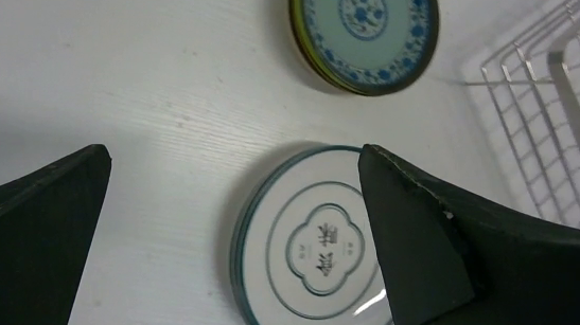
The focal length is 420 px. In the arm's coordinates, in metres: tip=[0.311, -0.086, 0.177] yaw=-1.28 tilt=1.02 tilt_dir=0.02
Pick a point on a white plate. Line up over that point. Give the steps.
White plate: at (306, 276)
Going straight down, the gripper lands at: (148, 148)
Offset right in the image ~ 0.135 m
Offset up in the image ~ -0.113 m
Image right, in the arm's axes = (cos(yaw), sin(yaw)) = (cos(-1.28), sin(-1.28)) = (0.287, -0.958)
Image up, in the arm's axes = (-sin(yaw), cos(yaw)) = (0.958, 0.287)
Move = offset right * image right + offset up * image up = 0.135 * (0.287, -0.958) + (-0.113) * (0.958, 0.287) = (-0.070, -0.162) m
New position = tip + move = (0.311, -0.086) + (-0.070, -0.162) = (0.241, -0.248) m
Length of the move = sqrt((-0.070)**2 + (-0.162)**2) = 0.176 m
Lined up before moving (within 0.02 m)? 0.176 >= 0.02, so no
